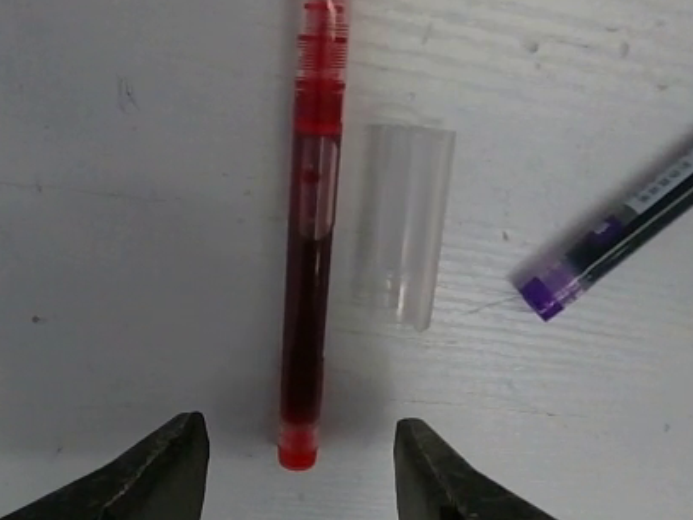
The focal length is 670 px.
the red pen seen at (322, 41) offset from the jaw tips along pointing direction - 1.5 in
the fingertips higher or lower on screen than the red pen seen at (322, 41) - lower
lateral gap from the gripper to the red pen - 0.2 in to the right
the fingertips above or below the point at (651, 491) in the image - above
